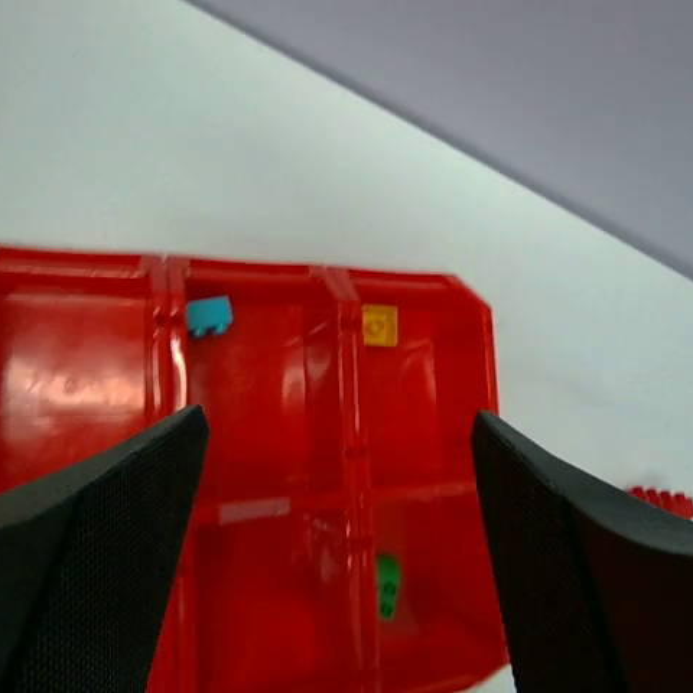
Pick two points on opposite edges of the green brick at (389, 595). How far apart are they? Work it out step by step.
True size: about 4.9 cm
Endpoints: (389, 555), (389, 618)
Size in the image = 618 - 555 = 63 px
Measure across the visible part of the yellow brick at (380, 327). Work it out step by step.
True size: about 3.3 cm
Endpoints: (380, 305), (380, 345)
Size in the image = 345 - 305 = 40 px
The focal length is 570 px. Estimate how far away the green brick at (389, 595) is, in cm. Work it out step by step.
Distance from the camera = focal length * true size / size in the image = 570 * 4.9 / 63 = 44.3 cm
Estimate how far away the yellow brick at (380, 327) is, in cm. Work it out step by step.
Distance from the camera = focal length * true size / size in the image = 570 * 3.3 / 40 = 47.0 cm
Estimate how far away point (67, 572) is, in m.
0.080
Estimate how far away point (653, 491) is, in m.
0.558
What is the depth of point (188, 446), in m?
0.138
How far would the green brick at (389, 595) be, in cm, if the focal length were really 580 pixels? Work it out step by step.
Distance from the camera = focal length * true size / size in the image = 580 * 4.9 / 63 = 45.1 cm
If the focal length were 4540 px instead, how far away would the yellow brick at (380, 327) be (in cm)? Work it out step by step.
Distance from the camera = focal length * true size / size in the image = 4540 * 3.3 / 40 = 374.6 cm
